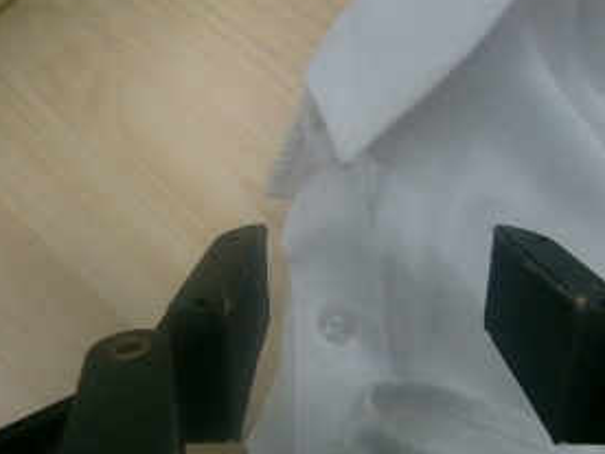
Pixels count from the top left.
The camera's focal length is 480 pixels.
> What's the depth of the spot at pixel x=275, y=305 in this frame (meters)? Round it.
0.18
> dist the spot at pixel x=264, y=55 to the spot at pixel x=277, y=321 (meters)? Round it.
0.11
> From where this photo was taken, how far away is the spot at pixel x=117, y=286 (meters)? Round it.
0.19
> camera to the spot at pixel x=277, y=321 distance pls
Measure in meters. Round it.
0.18
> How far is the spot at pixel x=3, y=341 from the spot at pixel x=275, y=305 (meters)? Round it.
0.10
